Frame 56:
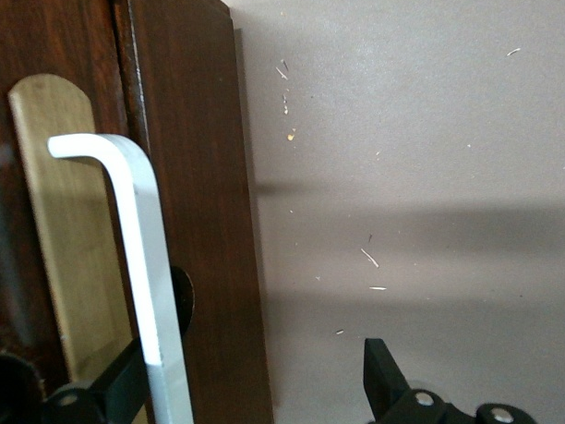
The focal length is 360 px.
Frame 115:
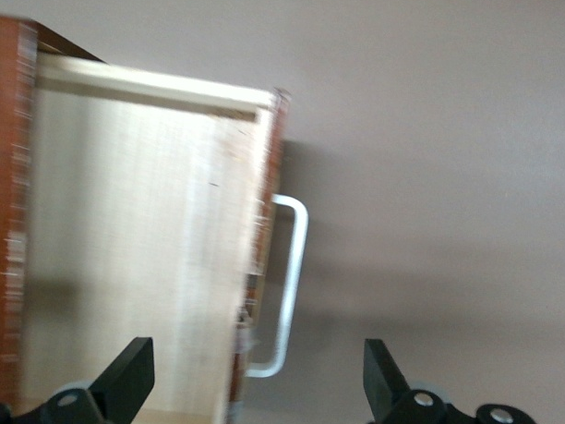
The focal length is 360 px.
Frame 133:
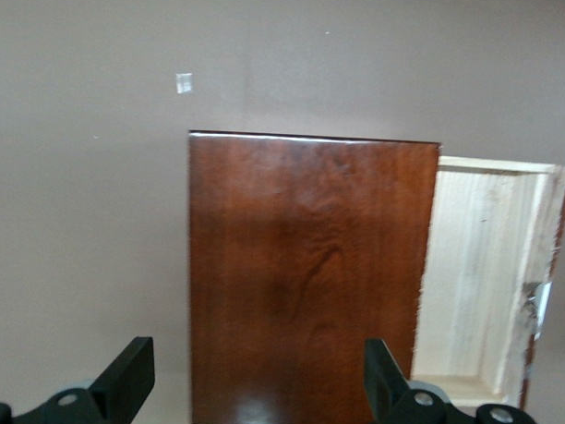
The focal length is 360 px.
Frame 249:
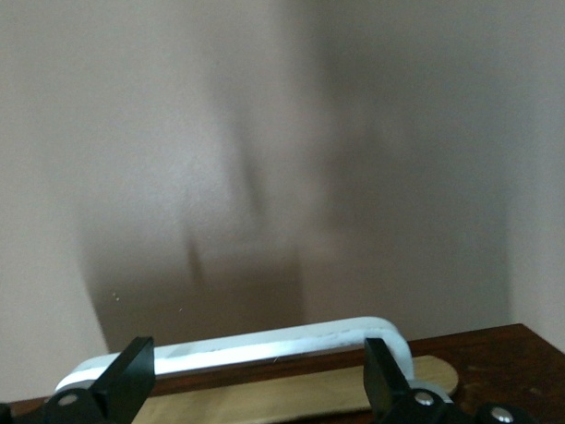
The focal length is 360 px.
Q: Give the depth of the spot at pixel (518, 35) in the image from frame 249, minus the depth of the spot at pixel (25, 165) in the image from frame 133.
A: -12.1 inches
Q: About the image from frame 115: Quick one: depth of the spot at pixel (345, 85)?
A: 17.0 inches
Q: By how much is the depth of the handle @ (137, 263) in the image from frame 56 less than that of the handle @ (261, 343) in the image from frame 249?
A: 1.7 inches
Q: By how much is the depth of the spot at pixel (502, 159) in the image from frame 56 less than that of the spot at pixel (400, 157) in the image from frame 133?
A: 5.9 inches
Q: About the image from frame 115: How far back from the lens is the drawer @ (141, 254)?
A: 13.4 inches
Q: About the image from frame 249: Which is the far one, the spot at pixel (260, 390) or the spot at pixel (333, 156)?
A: the spot at pixel (333, 156)
